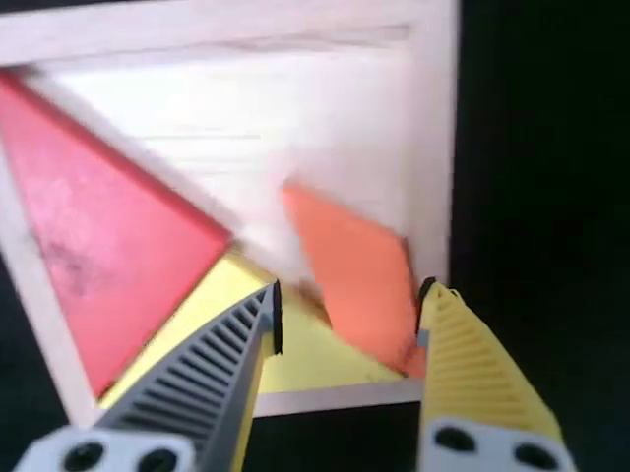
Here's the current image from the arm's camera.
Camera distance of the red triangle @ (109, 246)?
About 124mm
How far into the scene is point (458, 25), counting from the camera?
About 111mm
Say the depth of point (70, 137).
About 113mm
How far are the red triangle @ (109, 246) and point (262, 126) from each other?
About 54mm
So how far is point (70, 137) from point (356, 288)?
About 88mm
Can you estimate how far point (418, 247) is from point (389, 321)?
About 25mm
